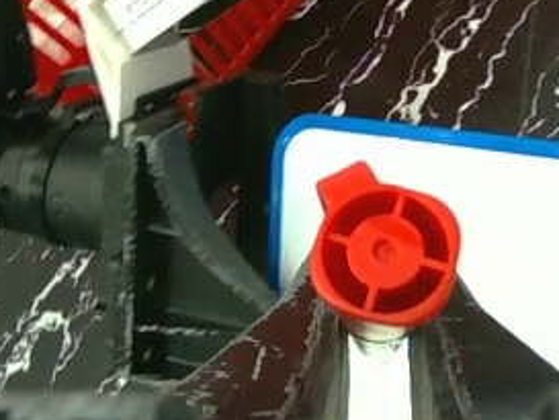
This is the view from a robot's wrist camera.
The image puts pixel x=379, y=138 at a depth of 28.2 cm.
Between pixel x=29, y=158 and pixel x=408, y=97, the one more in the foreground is pixel x=29, y=158.
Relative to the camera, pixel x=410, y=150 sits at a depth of 27.2 cm.
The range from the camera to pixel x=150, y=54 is 29.7 cm.
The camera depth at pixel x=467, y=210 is 26.0 cm.
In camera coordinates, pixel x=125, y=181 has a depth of 28.7 cm.
